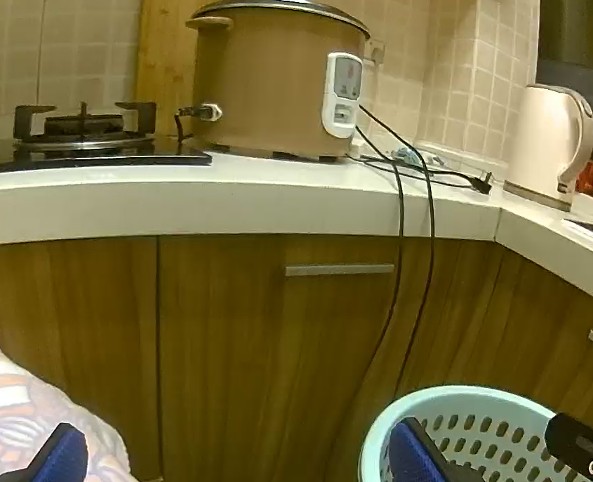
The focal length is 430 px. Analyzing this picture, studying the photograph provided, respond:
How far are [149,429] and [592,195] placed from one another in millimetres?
1097

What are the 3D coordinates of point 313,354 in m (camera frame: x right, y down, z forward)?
(0.022, 0.138, 0.516)

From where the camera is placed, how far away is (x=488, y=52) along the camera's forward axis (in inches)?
38.04

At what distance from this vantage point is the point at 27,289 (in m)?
0.344

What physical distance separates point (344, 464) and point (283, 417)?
0.588 feet

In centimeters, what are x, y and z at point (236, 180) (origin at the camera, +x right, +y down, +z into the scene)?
(-5.4, -5.7, 39.7)

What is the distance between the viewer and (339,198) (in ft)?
1.441

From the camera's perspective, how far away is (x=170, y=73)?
81.6 centimetres

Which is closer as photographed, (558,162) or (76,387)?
(76,387)

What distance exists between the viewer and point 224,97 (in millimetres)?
574

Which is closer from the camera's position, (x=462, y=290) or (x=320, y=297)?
(x=320, y=297)

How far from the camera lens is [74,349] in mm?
383

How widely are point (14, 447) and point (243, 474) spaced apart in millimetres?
426

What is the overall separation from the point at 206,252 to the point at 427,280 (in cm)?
30.2

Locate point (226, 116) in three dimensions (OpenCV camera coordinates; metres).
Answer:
(-0.093, -0.176, 0.579)

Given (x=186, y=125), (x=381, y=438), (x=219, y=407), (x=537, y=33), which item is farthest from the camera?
(x=537, y=33)

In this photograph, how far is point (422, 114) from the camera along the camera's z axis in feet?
3.807

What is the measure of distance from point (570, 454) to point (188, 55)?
2.947ft

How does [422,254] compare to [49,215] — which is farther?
[422,254]

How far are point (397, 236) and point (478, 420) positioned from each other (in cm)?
22.5

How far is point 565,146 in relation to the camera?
710mm

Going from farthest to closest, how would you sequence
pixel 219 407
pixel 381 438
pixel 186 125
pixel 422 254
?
1. pixel 186 125
2. pixel 422 254
3. pixel 219 407
4. pixel 381 438

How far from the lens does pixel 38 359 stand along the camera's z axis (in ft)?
1.209
